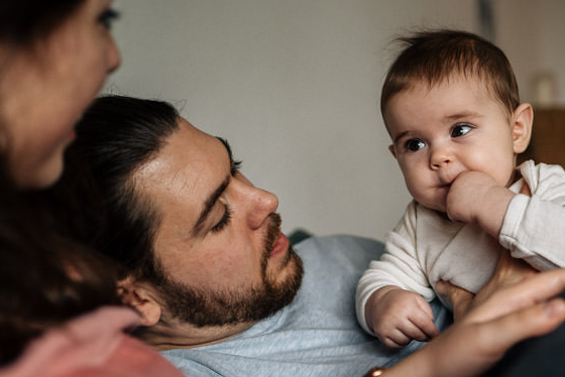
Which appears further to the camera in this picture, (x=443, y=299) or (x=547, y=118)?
(x=547, y=118)

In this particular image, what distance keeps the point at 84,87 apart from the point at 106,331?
0.24 metres

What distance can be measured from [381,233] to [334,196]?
0.37 meters

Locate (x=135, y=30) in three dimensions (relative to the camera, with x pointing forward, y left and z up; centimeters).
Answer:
(140, 30, 32)

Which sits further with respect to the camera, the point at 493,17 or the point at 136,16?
the point at 493,17

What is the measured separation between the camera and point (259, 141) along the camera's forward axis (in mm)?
1737

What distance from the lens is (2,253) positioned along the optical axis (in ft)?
2.08

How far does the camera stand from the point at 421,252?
114cm

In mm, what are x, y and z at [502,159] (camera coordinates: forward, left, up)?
(1045, -349, 45)

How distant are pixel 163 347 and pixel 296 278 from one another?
0.86 feet

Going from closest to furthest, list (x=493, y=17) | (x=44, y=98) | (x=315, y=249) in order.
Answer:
(x=44, y=98)
(x=315, y=249)
(x=493, y=17)

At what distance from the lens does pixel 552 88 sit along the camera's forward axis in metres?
4.02

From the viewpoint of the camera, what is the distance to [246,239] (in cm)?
116

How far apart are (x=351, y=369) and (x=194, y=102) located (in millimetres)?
747

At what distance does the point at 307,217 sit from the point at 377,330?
91 cm

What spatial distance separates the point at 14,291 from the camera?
0.63 m

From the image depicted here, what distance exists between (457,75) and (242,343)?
0.56 meters

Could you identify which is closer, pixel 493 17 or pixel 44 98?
pixel 44 98

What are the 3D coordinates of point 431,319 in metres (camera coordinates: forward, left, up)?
(0.99, -0.22, -0.19)

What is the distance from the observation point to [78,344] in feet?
2.11

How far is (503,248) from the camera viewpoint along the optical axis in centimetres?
103

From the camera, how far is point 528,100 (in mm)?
4009

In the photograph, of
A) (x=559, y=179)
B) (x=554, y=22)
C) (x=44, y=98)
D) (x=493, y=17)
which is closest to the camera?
(x=44, y=98)
